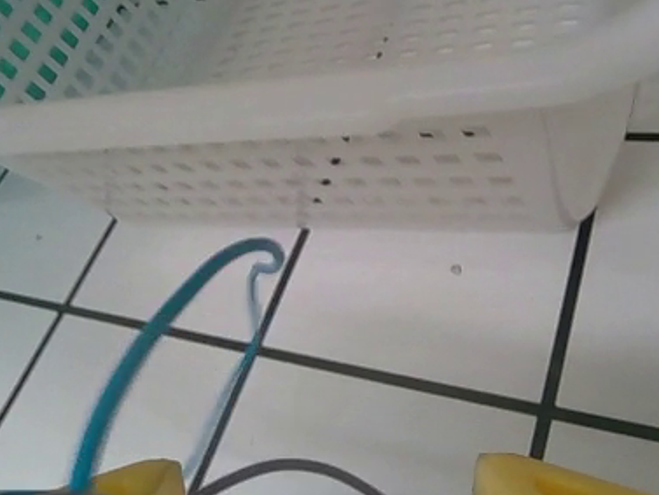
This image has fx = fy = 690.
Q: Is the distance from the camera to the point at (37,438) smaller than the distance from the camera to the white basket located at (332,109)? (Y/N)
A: N
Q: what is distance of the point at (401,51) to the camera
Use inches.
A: 11.6 in
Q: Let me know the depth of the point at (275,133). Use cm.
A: 14.2 cm
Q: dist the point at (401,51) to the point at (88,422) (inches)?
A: 7.6 in
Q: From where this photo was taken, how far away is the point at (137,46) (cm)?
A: 33.1 cm
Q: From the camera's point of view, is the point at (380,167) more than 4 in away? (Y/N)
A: Y
